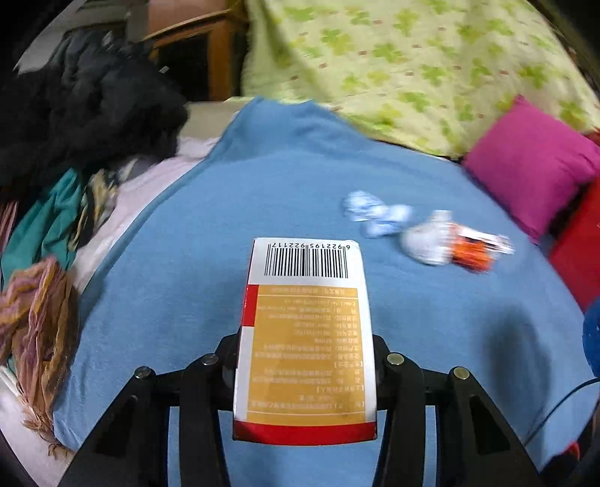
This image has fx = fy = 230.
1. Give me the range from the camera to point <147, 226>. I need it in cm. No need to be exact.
26 cm
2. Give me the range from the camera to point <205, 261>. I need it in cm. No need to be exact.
23 cm
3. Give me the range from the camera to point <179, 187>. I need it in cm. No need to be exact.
33 cm
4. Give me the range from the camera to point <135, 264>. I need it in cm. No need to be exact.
22 cm
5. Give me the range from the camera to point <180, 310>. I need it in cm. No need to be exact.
19 cm
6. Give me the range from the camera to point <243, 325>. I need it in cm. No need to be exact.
8 cm
